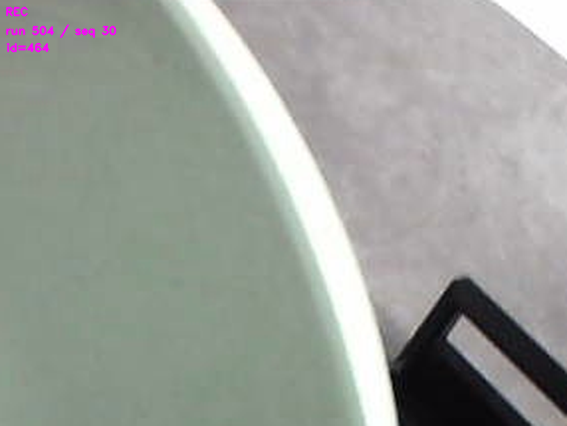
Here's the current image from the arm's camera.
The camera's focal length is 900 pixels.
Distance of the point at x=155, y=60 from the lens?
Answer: around 5.9 inches
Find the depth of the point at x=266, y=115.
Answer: around 4.1 inches
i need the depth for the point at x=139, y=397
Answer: around 6.8 inches
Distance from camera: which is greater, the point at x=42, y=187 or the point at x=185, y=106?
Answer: the point at x=42, y=187
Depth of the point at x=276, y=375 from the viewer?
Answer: around 5.8 inches
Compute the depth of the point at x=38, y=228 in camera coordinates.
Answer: around 7.3 inches
